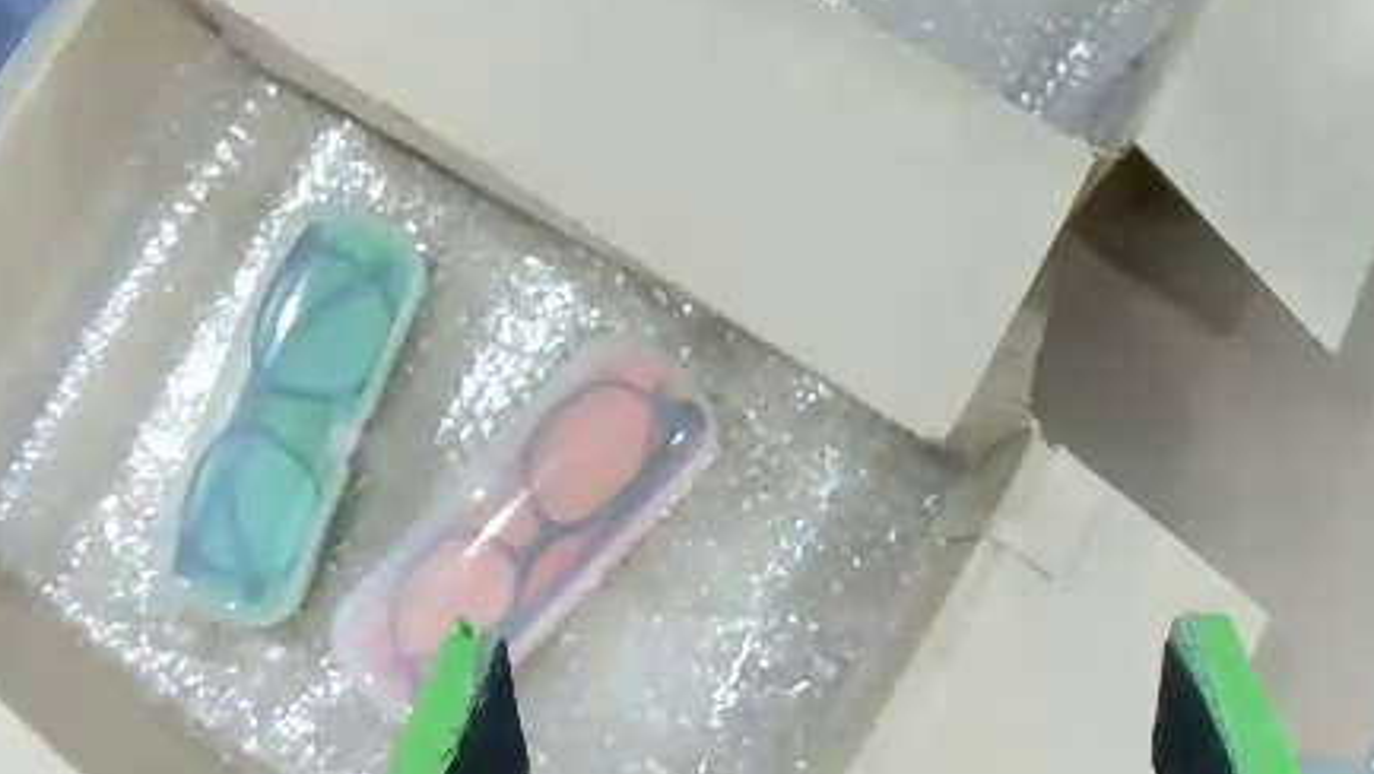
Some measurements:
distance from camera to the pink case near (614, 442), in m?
That's 0.43 m.
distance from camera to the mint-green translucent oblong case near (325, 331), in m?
That's 0.41 m.
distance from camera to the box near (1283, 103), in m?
That's 0.37 m.
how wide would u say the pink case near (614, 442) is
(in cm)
That'd be about 6 cm.
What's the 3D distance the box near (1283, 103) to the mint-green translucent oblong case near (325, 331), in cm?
Around 36 cm.
